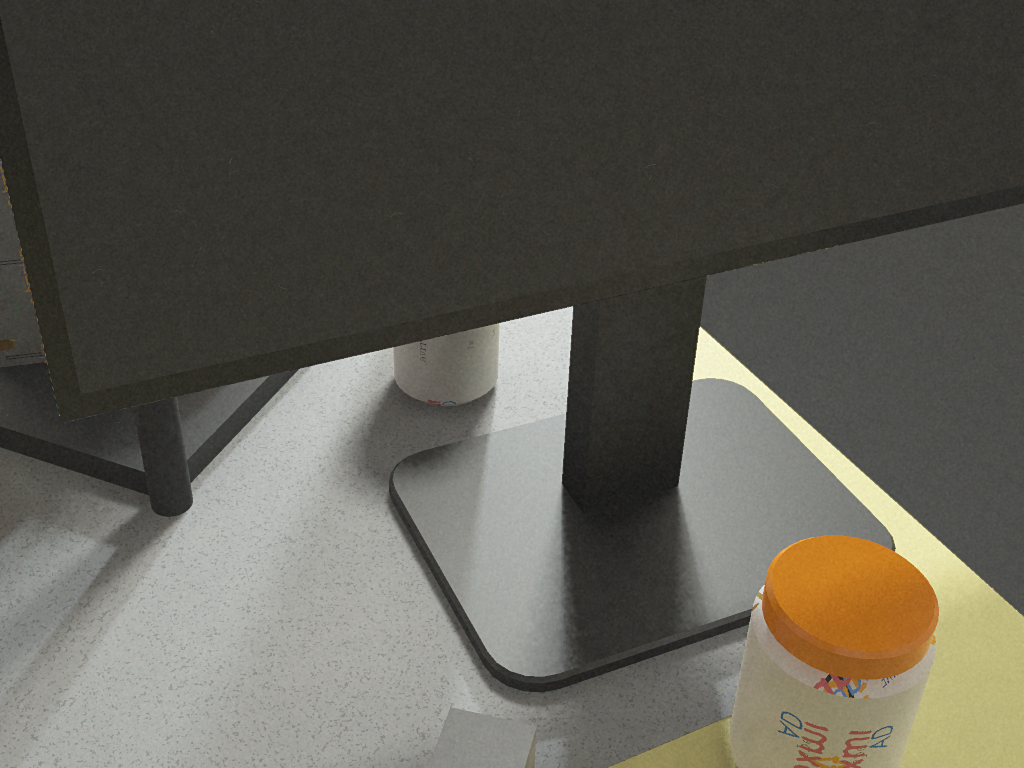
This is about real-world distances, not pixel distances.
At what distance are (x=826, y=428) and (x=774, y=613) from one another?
146.9 centimetres

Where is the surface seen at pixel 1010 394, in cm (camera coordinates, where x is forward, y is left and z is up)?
(198.7, -76.4, -1.6)

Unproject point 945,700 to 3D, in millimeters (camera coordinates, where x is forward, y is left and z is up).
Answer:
(575, -192, -140)

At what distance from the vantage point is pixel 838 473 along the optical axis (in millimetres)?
699

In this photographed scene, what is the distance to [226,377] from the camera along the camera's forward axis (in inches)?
19.85

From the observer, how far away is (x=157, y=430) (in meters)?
0.62

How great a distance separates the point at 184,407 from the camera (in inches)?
27.71

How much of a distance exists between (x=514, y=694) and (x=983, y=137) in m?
0.34

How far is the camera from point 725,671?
0.58 metres

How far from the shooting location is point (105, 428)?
27.06 inches

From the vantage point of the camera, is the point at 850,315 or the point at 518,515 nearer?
the point at 518,515

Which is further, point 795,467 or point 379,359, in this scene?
point 379,359

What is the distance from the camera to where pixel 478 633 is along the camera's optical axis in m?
0.58

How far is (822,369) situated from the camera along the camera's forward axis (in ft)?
6.65

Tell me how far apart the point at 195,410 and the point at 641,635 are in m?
0.28

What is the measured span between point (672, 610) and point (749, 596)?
0.04m

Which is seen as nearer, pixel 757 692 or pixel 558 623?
pixel 757 692

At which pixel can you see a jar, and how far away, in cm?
(834, 658), 46.9 cm
